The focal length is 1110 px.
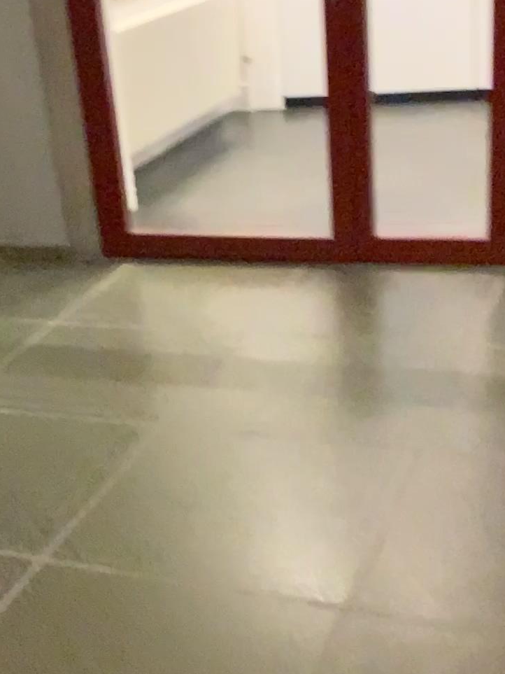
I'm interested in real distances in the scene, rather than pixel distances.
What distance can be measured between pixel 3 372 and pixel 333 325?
3.62ft

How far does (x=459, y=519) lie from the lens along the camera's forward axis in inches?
100

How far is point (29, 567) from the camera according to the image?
247 centimetres

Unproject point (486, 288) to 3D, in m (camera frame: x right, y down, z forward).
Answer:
(0.79, -0.16, 3.88)

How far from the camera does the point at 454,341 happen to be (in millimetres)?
3499

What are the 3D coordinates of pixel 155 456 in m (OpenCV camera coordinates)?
(-0.26, 0.32, 2.93)

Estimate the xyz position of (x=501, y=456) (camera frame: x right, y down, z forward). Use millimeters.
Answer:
(618, 300, 2819)

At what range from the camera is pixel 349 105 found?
3873mm

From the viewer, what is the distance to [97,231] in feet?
14.4

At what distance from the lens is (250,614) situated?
2.27 meters

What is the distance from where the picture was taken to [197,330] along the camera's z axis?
379cm

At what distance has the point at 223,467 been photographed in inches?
113

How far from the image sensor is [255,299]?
406 centimetres
